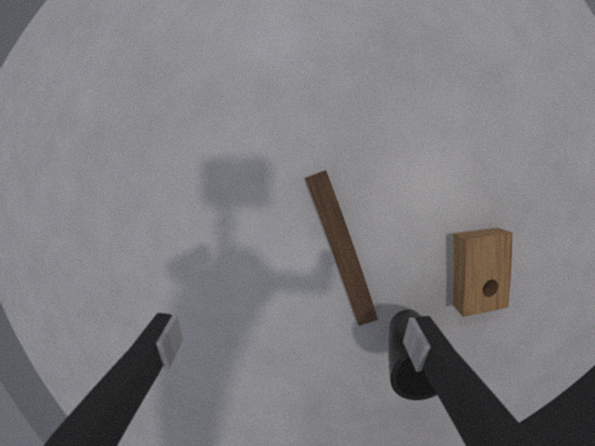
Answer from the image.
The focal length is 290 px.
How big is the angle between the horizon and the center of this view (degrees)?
79

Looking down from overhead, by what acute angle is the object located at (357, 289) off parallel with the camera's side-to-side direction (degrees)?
69

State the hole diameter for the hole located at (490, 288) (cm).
1.7

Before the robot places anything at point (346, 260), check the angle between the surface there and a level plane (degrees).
0

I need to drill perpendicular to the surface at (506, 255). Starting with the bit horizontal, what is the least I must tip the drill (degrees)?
90

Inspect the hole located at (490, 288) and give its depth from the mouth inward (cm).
2.1

